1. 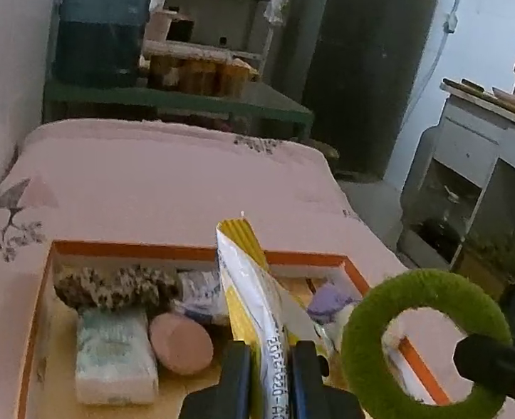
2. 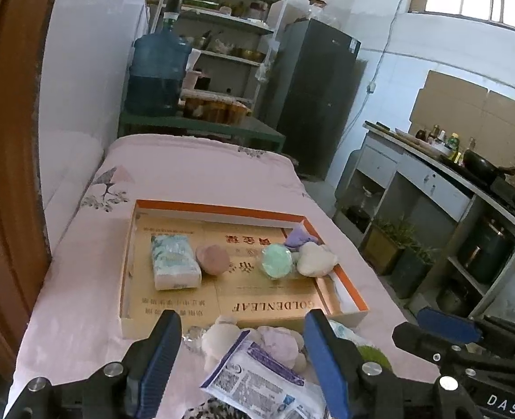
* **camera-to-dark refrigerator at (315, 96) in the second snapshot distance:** 226.4cm.
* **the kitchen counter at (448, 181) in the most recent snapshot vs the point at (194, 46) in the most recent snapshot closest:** The kitchen counter at (448, 181) in the most recent snapshot.
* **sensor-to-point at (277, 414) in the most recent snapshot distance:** 16.1cm.
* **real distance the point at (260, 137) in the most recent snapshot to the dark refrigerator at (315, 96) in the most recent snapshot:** 124.9cm.
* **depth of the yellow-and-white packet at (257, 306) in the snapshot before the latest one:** 11.6cm.
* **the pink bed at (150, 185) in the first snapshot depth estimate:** 59.2cm.
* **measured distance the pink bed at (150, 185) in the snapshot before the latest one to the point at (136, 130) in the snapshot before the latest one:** 19.9cm.
